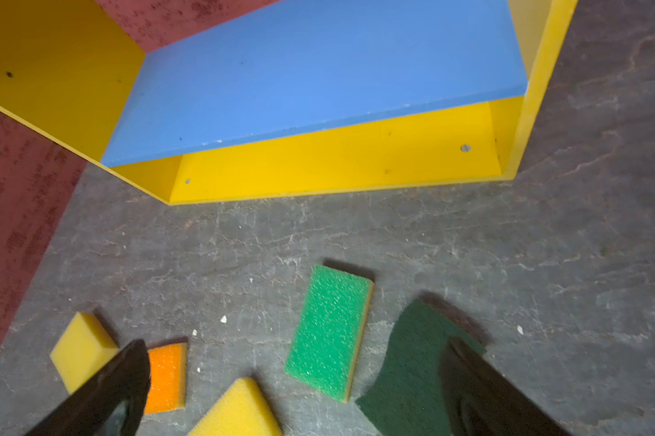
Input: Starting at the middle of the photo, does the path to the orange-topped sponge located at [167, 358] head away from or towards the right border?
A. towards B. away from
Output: B
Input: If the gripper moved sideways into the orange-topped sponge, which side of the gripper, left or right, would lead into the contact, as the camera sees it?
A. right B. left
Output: B
